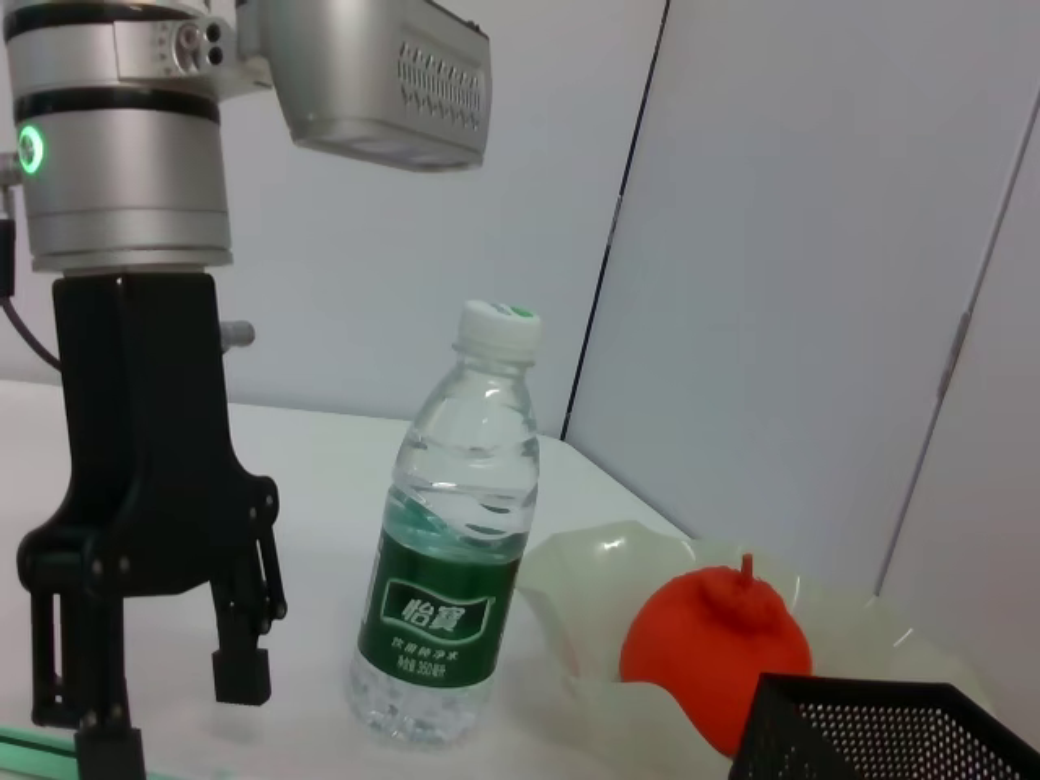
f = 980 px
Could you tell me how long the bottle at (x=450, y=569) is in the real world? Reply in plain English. The true length of the bottle at (x=450, y=569), not its pixel size, is 7.1 inches.
